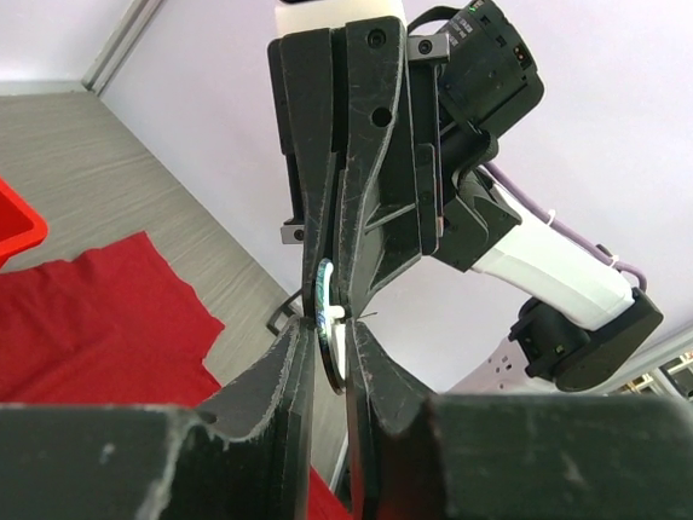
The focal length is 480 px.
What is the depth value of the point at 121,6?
Approximately 76.8 centimetres
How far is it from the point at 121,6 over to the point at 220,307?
Approximately 52.0 centimetres
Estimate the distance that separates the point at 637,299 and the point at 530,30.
Approximately 43.7 centimetres
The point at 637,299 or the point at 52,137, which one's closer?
The point at 637,299
